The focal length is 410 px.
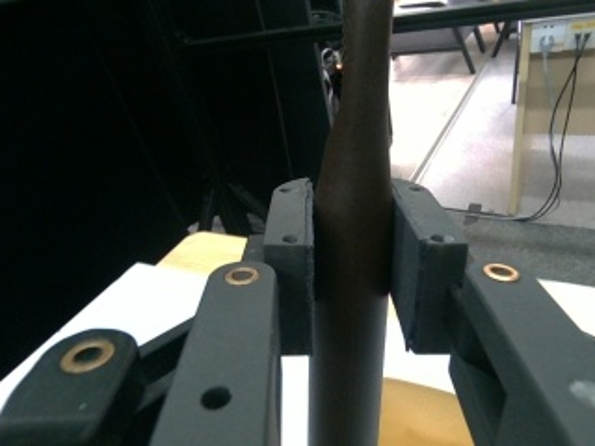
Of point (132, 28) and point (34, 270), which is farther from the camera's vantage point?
point (132, 28)

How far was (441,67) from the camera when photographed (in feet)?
10.740

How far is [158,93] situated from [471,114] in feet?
6.088

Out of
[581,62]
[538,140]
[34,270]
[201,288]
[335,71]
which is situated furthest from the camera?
[335,71]

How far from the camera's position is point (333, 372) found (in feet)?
0.324

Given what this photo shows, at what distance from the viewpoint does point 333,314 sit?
0.316ft

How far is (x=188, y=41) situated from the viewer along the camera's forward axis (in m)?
1.272

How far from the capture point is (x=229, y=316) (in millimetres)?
64

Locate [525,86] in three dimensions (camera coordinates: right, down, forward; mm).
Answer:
(736, -442, 1260)

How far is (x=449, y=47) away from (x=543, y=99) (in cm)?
219.6

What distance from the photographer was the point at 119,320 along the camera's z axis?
1.535ft

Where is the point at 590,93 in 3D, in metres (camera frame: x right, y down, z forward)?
(0.885, -0.391, 1.166)

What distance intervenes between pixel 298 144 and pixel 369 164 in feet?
4.582

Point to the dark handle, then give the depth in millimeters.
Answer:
(354,231), 92 millimeters

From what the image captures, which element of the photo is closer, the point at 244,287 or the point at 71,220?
the point at 244,287

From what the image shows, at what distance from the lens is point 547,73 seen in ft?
3.926

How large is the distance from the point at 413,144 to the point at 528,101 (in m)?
0.974

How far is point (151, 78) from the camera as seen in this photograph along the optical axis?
1306 mm
